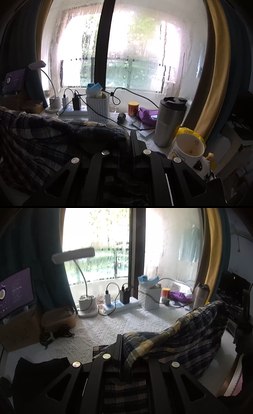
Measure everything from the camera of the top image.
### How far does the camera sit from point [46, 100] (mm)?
470 millimeters

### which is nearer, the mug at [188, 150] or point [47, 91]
the mug at [188, 150]

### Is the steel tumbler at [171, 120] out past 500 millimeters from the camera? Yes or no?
no

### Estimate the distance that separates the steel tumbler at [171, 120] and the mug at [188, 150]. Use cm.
12.0 centimeters

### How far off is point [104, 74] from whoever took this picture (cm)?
47.9 centimeters

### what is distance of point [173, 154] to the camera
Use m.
0.214 meters

